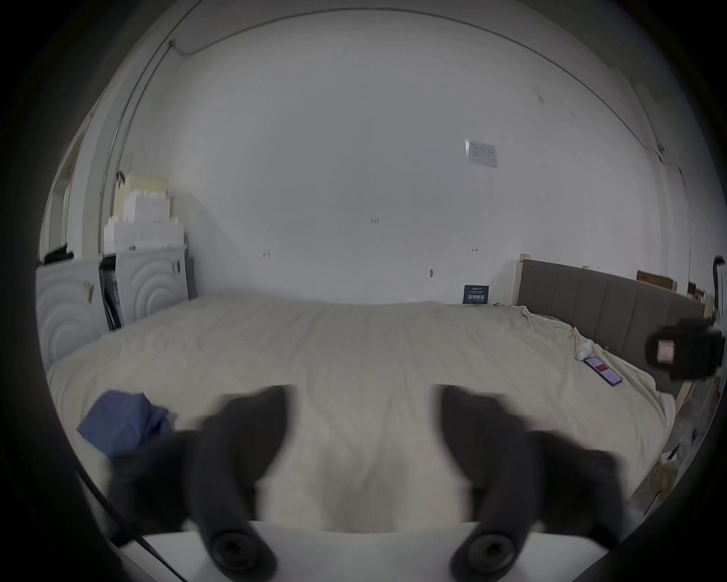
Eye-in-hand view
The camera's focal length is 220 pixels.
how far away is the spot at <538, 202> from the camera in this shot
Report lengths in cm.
It's about 106.8 cm away.

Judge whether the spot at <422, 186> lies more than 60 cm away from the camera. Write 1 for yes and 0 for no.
1

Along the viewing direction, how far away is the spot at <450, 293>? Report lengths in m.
I'd say 1.213 m.

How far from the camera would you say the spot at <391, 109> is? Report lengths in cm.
Approximately 98.7 cm.

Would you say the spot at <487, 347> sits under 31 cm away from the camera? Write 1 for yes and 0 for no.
0

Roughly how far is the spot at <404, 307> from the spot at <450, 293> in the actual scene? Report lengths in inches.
That's roughly 13.3 in.

